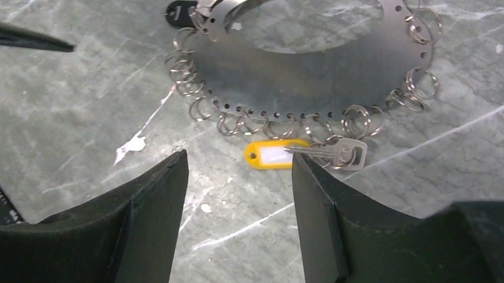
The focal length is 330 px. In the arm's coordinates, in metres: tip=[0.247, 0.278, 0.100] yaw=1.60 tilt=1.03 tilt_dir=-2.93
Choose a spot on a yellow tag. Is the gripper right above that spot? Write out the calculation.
Yellow tag: pixel (267, 156)
Going straight down, the gripper lands at: (279, 161)
Gap right in the image ≈ -0.008 m
Gap up in the image ≈ 0.004 m
Image right, in the arm's axes = (cos(yaw), sin(yaw)) = (cos(1.60), sin(1.60)) = (-0.029, 1.000)
Image up, in the arm's axes = (-sin(yaw), cos(yaw)) = (-1.000, -0.029)
Move = gap right * image right + gap up * image up = -0.008 * (-0.029, 1.000) + 0.004 * (-1.000, -0.029) = (-0.004, -0.008) m
Goal = tip + move = (0.247, 0.278) + (-0.004, -0.008) = (0.243, 0.270) m
Distance to move = sqrt((-0.004)^2 + (-0.008)^2) = 0.009 m
Lined up (within 0.02 m)? 0.009 < 0.02, so yes
